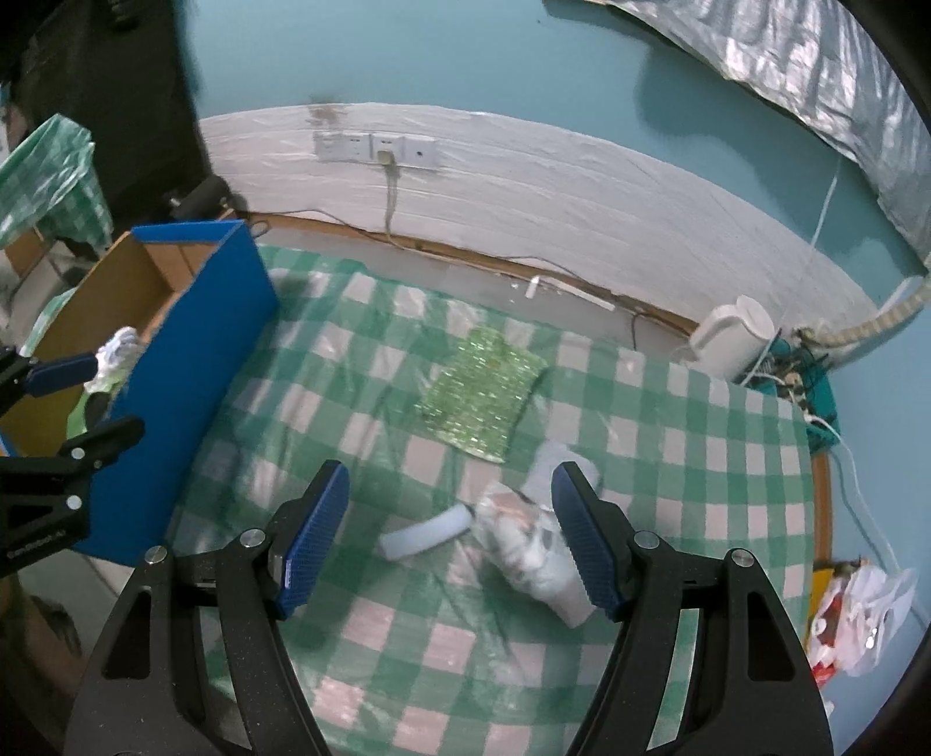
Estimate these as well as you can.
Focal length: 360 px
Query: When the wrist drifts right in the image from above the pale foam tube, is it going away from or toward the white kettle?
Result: toward
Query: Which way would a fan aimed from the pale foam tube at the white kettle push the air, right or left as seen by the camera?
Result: right
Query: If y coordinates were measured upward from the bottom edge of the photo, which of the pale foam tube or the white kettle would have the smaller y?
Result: the pale foam tube
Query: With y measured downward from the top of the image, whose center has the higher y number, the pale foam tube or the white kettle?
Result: the pale foam tube
